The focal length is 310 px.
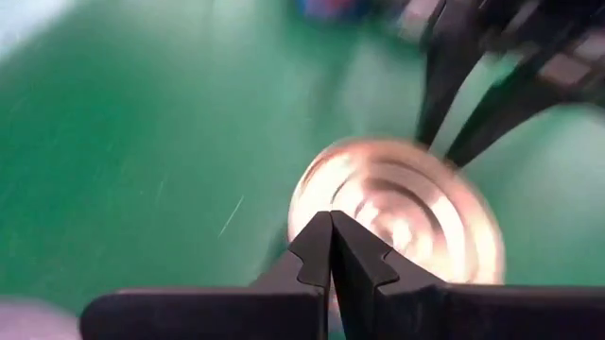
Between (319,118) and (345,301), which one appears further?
(319,118)

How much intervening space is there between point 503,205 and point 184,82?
0.709ft

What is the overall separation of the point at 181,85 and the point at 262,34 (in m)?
0.082

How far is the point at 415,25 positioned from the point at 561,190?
0.173 m

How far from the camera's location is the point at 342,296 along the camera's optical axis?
84 mm

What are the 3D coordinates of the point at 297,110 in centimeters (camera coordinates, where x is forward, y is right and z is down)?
(20.1, -0.5, -4.1)

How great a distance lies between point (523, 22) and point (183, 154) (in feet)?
0.608

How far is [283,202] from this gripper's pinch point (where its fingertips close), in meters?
0.057

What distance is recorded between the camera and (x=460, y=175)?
7.79 inches

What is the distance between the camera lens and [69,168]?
0.149m

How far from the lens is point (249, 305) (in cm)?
3.4

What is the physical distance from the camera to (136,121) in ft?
0.562

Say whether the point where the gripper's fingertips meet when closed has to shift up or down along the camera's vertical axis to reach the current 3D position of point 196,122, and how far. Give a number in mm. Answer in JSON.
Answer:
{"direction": "up", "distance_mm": 49}

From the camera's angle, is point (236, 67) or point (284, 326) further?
point (236, 67)

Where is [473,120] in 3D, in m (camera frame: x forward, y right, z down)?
(0.169, 0.093, -0.029)

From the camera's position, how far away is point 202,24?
0.755 ft

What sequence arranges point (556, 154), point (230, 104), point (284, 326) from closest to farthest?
point (284, 326)
point (230, 104)
point (556, 154)

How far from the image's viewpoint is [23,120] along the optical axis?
0.158 metres

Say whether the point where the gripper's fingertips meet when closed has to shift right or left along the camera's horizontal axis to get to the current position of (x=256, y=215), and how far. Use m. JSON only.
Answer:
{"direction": "left", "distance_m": 0.034}

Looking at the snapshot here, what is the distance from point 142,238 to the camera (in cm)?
13.8

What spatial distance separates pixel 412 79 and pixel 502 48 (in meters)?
0.088

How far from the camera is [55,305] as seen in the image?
11.7 centimetres

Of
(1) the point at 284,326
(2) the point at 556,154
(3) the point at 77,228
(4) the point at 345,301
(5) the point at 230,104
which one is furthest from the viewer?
(2) the point at 556,154

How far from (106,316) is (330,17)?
10.95 inches

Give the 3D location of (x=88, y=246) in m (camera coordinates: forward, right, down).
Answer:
(0.131, -0.094, 0.032)

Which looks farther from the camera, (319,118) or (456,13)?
(319,118)

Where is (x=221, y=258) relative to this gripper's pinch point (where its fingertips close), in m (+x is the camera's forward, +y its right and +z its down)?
(0.030, -0.048, 0.020)
